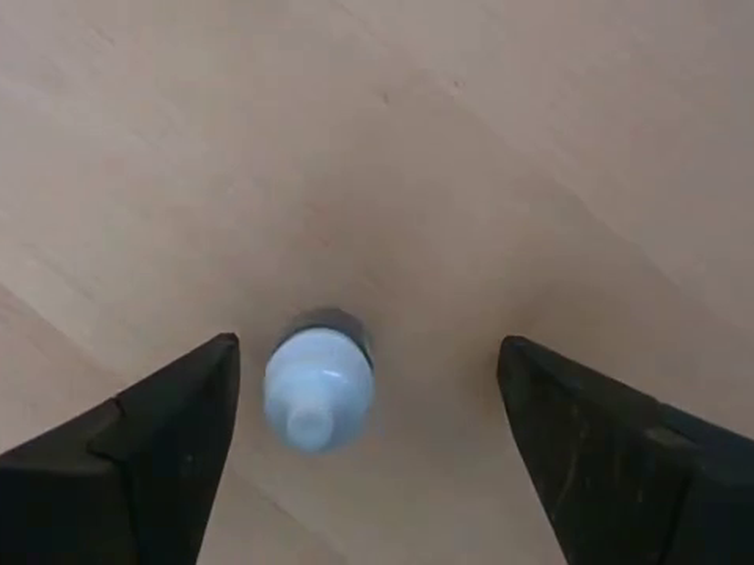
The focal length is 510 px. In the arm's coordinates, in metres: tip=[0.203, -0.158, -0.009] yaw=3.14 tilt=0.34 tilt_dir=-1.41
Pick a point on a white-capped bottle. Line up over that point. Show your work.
White-capped bottle: at (319, 369)
Where the gripper would land: (376, 364)
Gap right in the image ≈ -0.010 m
Gap up in the image ≈ 0.005 m
Image right, in the arm's axes = (cos(yaw), sin(yaw)) = (cos(3.14), sin(3.14)) = (-1.000, 0.002)
Image up, in the arm's axes = (-sin(yaw), cos(yaw)) = (-0.002, -1.000)
Move = gap right × image right + gap up × image up = -0.010 × (-1.000, 0.002) + 0.005 × (-0.002, -1.000) = (0.010, -0.005) m
Target = tip + move = (0.203, -0.158) + (0.010, -0.005) = (0.213, -0.163) m
Length of the move = √(0.010² + (-0.005)²) = 0.011 m
Lined up before moving (within 0.02 m)? 0.011 < 0.02, so yes
